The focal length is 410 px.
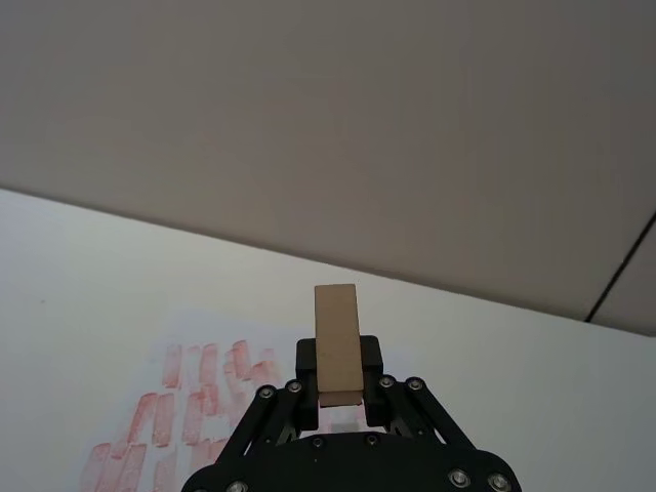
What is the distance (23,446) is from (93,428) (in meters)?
0.044

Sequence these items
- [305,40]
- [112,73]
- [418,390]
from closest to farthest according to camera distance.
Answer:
[418,390]
[305,40]
[112,73]

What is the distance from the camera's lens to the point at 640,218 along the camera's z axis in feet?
1.031

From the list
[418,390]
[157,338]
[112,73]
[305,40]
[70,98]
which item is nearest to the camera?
[418,390]

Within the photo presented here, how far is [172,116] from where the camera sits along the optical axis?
387mm

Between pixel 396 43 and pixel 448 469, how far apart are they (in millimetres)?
279

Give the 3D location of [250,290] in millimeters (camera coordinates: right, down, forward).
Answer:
(-73, 43, 389)

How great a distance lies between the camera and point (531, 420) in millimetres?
304

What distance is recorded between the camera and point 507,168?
322 mm

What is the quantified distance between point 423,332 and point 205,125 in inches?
11.00

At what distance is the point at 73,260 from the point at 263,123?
24.0cm

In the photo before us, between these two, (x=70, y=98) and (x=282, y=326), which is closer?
(x=282, y=326)

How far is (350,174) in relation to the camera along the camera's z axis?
0.369m

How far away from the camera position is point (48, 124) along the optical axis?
1.421ft

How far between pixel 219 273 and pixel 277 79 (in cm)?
19.2

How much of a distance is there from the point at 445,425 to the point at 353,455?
0.036 metres

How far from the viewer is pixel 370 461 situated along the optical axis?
10.7 centimetres

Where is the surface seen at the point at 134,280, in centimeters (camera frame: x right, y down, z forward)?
(-18.7, 3.3, 39.2)

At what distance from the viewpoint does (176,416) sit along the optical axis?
294 mm

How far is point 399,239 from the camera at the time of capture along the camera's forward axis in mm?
397

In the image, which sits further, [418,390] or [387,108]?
[387,108]

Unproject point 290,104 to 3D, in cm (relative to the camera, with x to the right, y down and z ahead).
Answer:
(-3.0, -12.2, 34.4)

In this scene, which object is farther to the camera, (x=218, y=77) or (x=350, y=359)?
(x=218, y=77)
